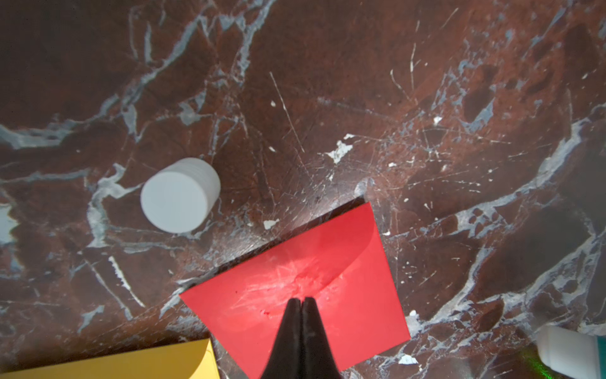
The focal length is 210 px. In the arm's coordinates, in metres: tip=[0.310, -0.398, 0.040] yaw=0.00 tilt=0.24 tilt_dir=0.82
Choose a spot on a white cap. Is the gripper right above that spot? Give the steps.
White cap: at (180, 194)
Going straight down, the gripper lands at: (294, 269)
Offset right in the image ~ -0.044 m
Offset up in the image ~ 0.052 m
Image right, in the arm's axes = (cos(yaw), sin(yaw)) = (cos(0.00), sin(0.00)) = (1.000, 0.000)
Image up, in the arm's axes = (-sin(yaw), cos(yaw)) = (0.000, 1.000)
Move = offset right * image right + offset up * image up = -0.044 * (1.000, 0.000) + 0.052 * (0.000, 1.000) = (-0.044, 0.052) m
Target = tip + move = (0.310, -0.398) + (-0.044, 0.052) = (0.266, -0.346) m
Distance to move = sqrt((-0.044)**2 + 0.052**2) = 0.068 m
Lined up (within 0.02 m)? 0.068 >= 0.02, so no
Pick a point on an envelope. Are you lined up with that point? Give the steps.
Envelope: at (329, 265)
Going straight down, the gripper lands at: (294, 269)
Offset right in the image ~ 0.020 m
Offset up in the image ~ 0.001 m
Image right, in the arm's axes = (cos(yaw), sin(yaw)) = (cos(0.00), sin(0.00)) = (1.000, 0.000)
Image up, in the arm's axes = (-sin(yaw), cos(yaw)) = (0.000, 1.000)
Move = offset right * image right + offset up * image up = 0.020 * (1.000, 0.000) + 0.001 * (0.000, 1.000) = (0.020, 0.001) m
Target = tip + move = (0.310, -0.398) + (0.020, 0.001) = (0.330, -0.397) m
Distance to move = sqrt(0.020**2 + 0.001**2) = 0.02002 m
Lined up (within 0.02 m)? 0.02002 >= 0.02, so no
